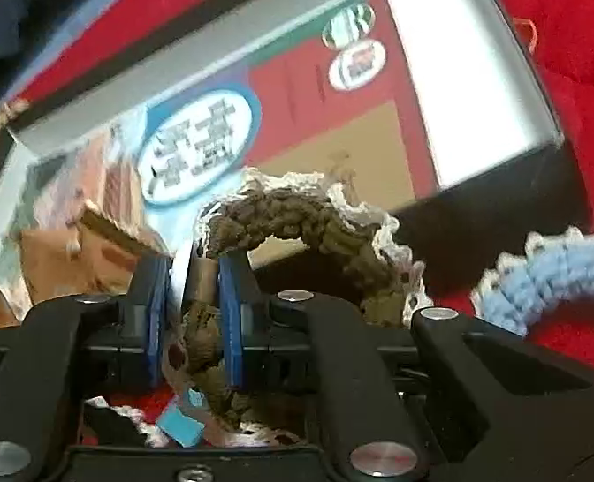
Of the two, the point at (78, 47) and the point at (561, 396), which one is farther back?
The point at (78, 47)
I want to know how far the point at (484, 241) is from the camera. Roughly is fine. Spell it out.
One hundred ninety-two millimetres
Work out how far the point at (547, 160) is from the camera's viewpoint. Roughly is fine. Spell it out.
One hundred seventy-one millimetres
